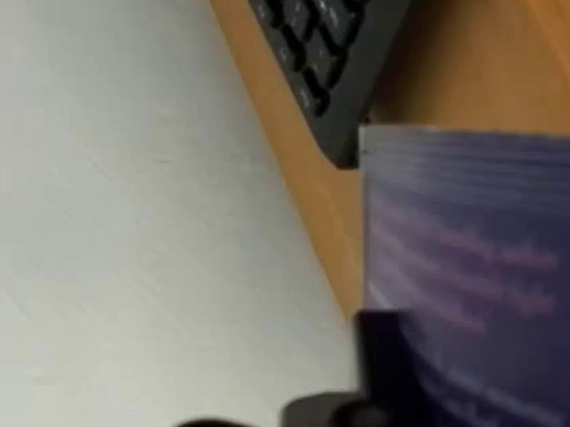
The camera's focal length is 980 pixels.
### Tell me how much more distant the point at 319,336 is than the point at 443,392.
Roughly 320 mm.

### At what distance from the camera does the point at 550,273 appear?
Roughly 113 mm.

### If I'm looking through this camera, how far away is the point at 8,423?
Roughly 415 mm.

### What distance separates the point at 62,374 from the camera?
Roughly 427 mm.

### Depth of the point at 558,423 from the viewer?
Roughly 111 mm.

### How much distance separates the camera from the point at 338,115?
Roughly 312 mm.

